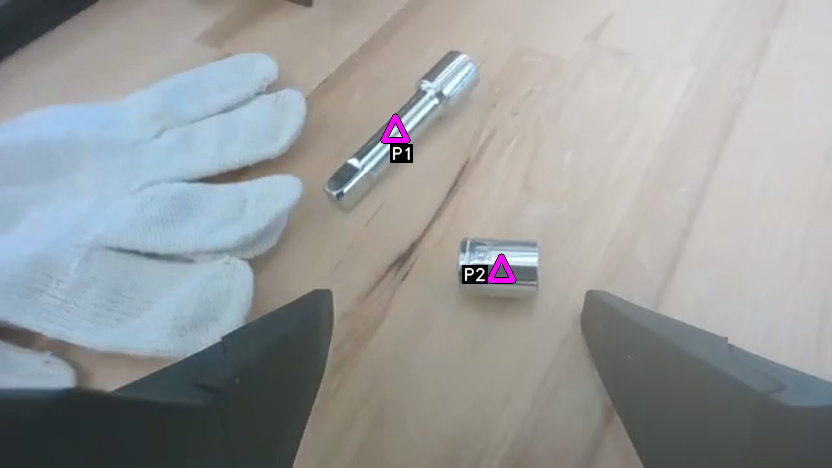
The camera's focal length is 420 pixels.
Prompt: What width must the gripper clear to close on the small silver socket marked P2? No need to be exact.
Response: ~0.02 m

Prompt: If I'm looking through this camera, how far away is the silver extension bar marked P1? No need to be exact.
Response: ~0.15 m

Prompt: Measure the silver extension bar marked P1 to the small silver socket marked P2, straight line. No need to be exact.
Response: ~0.06 m

